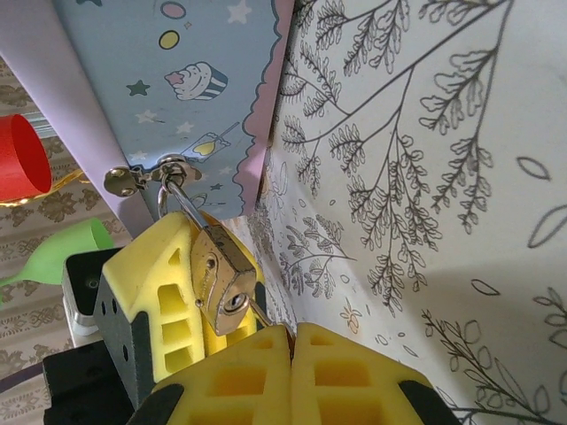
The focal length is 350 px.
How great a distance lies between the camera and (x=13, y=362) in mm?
634

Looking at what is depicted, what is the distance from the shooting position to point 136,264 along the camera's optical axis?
12.4 cm

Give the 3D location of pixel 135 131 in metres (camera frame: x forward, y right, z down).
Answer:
(0.121, -0.053, -0.028)

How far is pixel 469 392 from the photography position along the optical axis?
0.07 meters

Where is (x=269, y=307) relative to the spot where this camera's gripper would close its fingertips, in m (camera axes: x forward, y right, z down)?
(0.188, -0.014, 0.042)

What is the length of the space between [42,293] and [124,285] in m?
0.70

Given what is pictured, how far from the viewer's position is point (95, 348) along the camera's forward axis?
159 mm

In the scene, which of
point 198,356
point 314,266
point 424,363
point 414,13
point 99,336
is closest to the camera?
point 414,13

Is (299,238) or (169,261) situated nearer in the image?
(169,261)

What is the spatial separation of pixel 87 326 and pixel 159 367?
0.288 feet

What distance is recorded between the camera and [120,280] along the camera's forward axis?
124mm

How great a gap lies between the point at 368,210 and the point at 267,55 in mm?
63

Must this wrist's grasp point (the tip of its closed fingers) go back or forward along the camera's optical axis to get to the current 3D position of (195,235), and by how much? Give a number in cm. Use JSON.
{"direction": "forward", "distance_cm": 3.5}

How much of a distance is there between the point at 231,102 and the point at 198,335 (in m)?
0.09

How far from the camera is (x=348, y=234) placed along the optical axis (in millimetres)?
108

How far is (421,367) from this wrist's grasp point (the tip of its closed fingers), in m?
0.03

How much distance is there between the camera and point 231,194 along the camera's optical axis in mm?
192

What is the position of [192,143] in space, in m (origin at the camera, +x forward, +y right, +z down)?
(0.139, -0.038, -0.028)

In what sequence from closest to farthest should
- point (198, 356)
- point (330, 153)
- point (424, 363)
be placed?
point (424, 363)
point (330, 153)
point (198, 356)

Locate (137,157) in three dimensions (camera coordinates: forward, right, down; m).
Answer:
(0.133, -0.057, -0.021)

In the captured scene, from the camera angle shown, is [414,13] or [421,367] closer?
[414,13]

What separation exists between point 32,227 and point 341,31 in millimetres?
814

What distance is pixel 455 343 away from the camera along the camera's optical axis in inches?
2.85

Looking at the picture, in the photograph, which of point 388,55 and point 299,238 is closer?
point 388,55

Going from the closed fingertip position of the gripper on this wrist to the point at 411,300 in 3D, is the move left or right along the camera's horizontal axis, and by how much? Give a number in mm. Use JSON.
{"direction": "right", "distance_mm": 29}

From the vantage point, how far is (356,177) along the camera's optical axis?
3.71 inches

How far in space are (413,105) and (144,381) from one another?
0.384 ft
